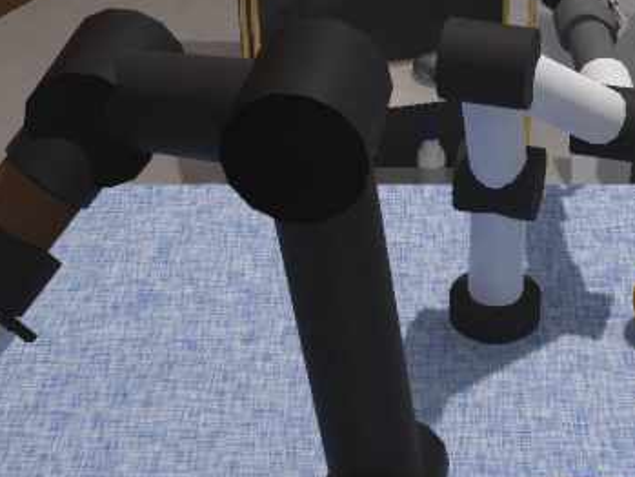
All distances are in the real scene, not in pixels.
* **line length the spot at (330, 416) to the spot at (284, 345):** 0.5 meters
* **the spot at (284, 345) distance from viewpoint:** 1.4 meters
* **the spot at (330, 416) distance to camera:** 1.0 meters
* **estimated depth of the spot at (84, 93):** 1.0 meters
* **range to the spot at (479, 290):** 1.4 meters
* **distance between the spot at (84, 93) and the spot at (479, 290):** 0.6 meters
